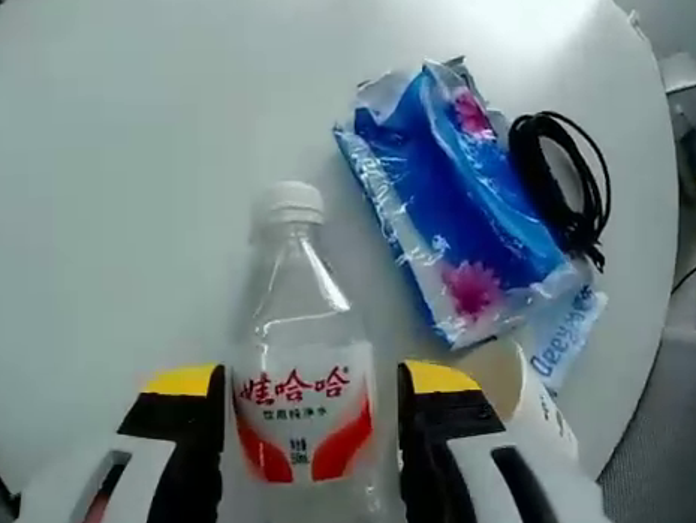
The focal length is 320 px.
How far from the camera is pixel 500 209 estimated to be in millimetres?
137

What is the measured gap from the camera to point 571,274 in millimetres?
125

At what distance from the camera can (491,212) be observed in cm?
13.7

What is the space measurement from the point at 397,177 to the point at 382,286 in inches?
2.20

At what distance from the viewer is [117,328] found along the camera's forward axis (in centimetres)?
13.2

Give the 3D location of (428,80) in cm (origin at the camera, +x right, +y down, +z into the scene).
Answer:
(4.6, -9.6, 14.7)

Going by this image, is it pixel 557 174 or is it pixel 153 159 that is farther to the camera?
pixel 557 174

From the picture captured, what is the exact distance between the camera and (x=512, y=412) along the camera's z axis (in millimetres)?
94

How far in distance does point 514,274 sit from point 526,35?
34.9 cm

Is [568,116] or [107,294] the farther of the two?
[568,116]

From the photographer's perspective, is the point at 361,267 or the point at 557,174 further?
the point at 557,174

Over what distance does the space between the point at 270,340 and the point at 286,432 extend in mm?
30

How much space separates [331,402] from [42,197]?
220mm

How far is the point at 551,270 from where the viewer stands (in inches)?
4.92

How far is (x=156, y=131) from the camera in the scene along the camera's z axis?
161 mm

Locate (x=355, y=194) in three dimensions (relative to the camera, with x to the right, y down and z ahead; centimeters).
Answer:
(0.4, -3.7, 17.3)

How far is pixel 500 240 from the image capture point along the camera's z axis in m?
0.14

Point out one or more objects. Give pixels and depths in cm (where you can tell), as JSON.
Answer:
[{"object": "clear water bottle", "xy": [300, 364]}, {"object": "round white table", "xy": [123, 96], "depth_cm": 16.3}, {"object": "blue tissue pack", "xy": [452, 201], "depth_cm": 14.6}, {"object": "coiled black cable", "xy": [563, 179]}, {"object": "small pale packet", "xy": [569, 340], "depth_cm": 15.0}]
